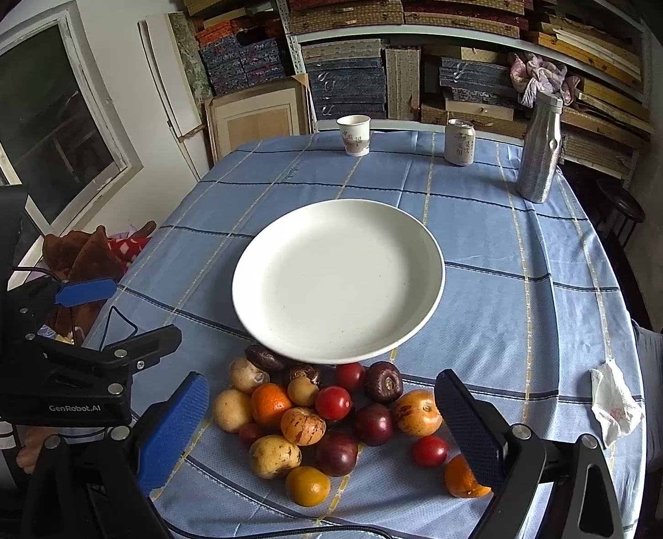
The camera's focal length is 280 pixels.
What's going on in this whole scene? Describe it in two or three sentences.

A table covered with a blue striped cloth holds a big empty white plate, with a heap of round, colourful produce in front of it and robot grippers on either side. A paper cup, a can and a metallic bottle stand toward the back of the table. Behind it are shelves packed with boxes and board-like items, and there is a window on the left.

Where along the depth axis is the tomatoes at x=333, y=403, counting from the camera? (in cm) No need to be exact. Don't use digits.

twenty-one centimetres

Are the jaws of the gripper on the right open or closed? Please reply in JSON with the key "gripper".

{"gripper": "open"}

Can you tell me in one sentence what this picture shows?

Robot arms reach over a table where a large white plate sits behind a pile of mixed fruits and vegetables.

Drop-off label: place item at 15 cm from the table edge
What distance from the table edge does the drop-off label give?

15 cm

